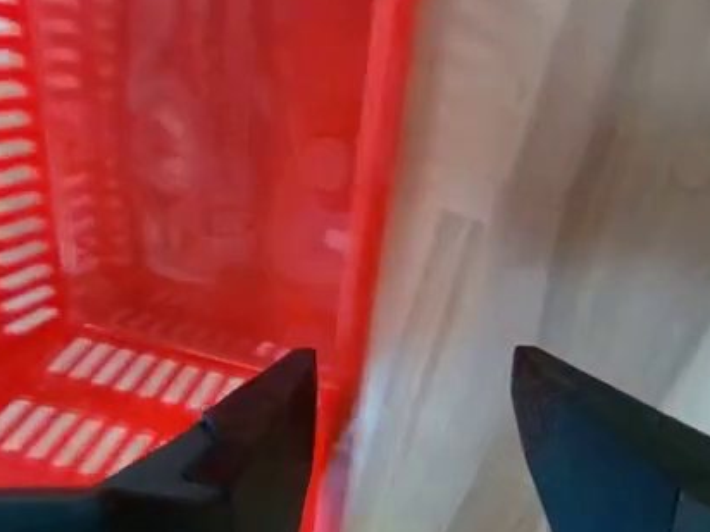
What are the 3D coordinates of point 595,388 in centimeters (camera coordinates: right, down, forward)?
(3.7, 1.9, 8.5)

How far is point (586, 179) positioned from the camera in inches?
4.89

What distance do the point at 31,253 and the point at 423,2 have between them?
122 mm

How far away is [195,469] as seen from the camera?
60 millimetres

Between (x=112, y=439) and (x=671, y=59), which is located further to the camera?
(x=112, y=439)

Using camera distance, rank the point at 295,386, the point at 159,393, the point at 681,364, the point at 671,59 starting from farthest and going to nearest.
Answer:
the point at 159,393 > the point at 681,364 > the point at 671,59 > the point at 295,386

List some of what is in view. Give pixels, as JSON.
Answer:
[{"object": "red mesh plastic basket", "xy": [74, 222]}]

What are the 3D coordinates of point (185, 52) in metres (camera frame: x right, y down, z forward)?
(-0.041, -0.051, 0.136)

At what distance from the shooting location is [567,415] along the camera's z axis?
0.081 meters

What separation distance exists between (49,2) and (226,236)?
0.070 m

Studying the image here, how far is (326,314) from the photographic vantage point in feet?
0.504

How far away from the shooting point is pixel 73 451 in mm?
140

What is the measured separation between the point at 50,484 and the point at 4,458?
0.015m

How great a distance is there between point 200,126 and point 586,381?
107mm

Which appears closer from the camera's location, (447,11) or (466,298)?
(447,11)

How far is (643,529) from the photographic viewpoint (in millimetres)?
63

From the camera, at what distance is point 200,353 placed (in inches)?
6.56

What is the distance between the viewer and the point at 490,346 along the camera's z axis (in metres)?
0.145
